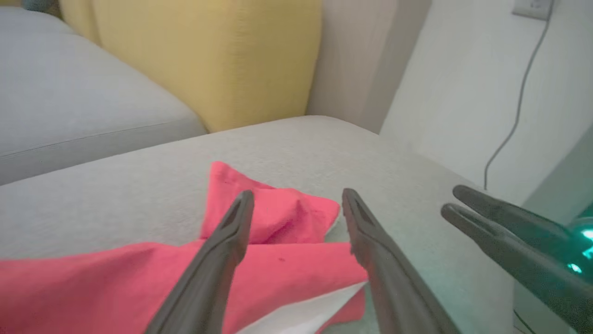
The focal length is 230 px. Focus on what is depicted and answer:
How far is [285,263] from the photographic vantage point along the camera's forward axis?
0.481 feet

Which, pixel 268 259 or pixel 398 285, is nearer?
pixel 398 285

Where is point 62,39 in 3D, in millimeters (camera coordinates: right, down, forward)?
(-937, -552, 840)

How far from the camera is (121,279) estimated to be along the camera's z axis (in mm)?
116

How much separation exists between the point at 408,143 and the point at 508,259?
813mm

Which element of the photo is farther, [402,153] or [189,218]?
[402,153]

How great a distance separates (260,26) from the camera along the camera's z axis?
479 mm

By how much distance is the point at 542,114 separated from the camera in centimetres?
59.5

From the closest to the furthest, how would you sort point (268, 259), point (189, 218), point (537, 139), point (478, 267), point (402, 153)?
point (268, 259) < point (189, 218) < point (478, 267) < point (402, 153) < point (537, 139)

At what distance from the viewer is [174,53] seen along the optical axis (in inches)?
23.94

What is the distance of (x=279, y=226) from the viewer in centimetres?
18.8

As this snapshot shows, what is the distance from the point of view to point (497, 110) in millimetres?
655

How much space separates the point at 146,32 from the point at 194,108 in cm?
32.9

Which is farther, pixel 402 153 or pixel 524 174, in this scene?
pixel 524 174

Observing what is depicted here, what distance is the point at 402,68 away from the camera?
0.74 meters

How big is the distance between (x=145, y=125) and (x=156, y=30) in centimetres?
37.8

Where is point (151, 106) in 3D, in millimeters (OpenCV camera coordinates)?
(-327, -159, 501)

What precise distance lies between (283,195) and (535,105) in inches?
31.97

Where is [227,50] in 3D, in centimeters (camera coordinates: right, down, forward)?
(-15.0, -27.4, 48.5)

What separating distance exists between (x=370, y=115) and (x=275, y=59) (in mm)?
350

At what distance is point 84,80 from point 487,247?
76.8cm

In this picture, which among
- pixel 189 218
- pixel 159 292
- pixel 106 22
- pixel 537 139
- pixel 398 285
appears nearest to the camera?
pixel 398 285

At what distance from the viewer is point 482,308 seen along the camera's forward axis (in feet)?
0.72
